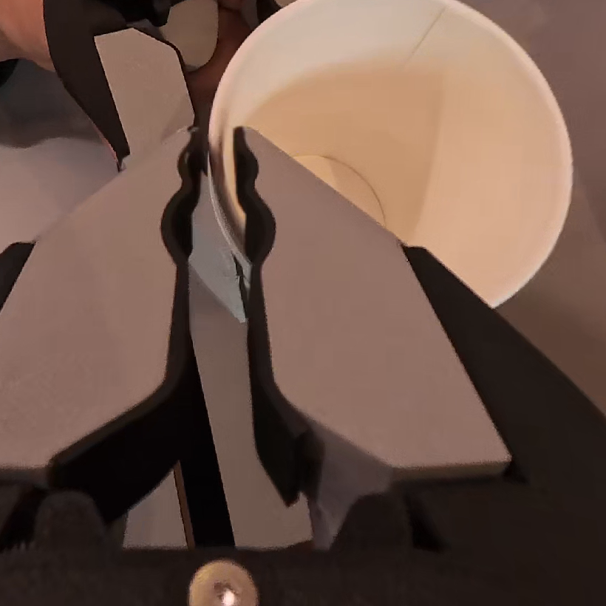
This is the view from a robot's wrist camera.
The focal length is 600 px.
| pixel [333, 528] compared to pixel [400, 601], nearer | Pixel [400, 601]. |
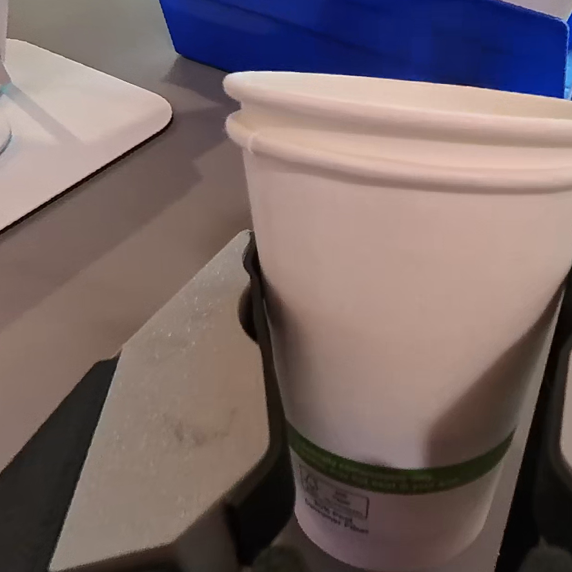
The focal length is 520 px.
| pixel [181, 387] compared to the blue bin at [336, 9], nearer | Pixel [181, 387]. |
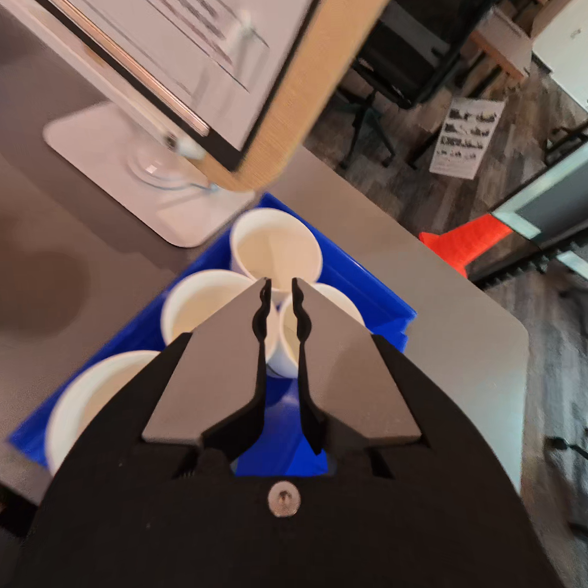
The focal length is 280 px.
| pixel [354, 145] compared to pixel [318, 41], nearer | Pixel [318, 41]. |
